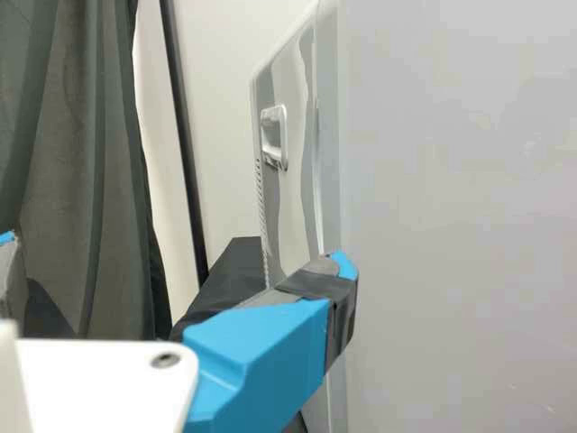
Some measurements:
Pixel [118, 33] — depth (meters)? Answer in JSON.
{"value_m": 0.689}
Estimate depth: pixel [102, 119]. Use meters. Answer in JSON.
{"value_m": 0.659}
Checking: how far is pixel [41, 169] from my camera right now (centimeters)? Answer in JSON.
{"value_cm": 57.6}
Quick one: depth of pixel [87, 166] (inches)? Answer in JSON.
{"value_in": 24.6}
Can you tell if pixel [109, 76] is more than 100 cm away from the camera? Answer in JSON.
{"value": false}
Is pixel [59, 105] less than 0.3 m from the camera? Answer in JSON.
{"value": false}
